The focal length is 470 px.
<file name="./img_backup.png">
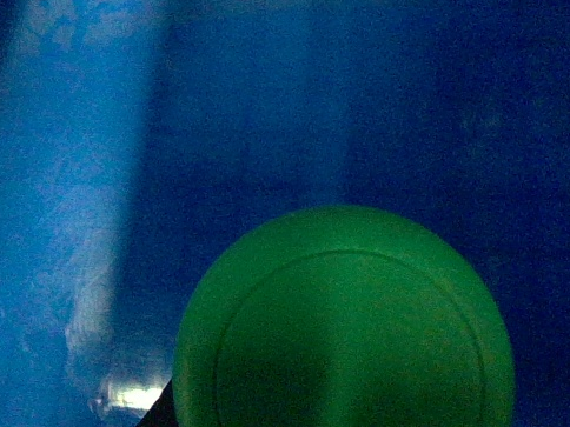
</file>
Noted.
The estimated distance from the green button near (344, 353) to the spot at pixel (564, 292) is 8.0 in.
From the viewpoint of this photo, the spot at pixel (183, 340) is 2.6 in away.
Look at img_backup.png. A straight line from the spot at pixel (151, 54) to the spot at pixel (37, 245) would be 5.5 in long.
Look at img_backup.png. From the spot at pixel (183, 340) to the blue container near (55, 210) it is 9.9 in.
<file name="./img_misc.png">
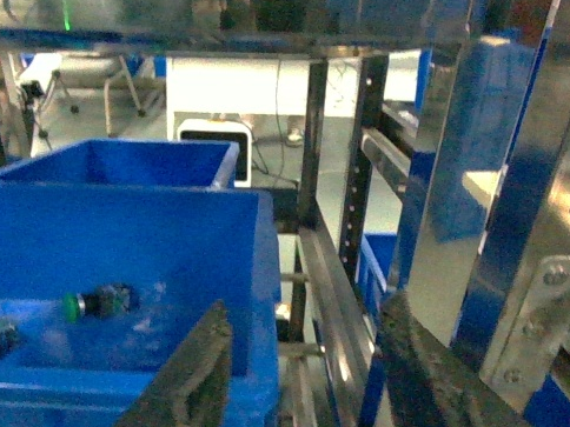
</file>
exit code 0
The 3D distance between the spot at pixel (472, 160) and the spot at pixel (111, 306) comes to 19.4 in.
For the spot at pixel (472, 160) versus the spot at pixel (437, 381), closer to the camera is the spot at pixel (437, 381).
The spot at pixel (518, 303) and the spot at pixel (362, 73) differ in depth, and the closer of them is the spot at pixel (518, 303).
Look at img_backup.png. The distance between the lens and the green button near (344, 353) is 2.5 in.
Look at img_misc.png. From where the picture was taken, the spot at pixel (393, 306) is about 3.8 in away.
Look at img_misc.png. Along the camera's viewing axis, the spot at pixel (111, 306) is 23.5 in out.
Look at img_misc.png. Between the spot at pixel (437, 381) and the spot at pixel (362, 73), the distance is 34.5 in.
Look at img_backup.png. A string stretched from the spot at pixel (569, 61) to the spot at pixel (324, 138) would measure 5.3 in.
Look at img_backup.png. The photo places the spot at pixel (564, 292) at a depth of 8.9 in.
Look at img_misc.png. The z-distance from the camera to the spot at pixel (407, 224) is 11.8 in.
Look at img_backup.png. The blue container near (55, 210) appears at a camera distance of 11.1 in.
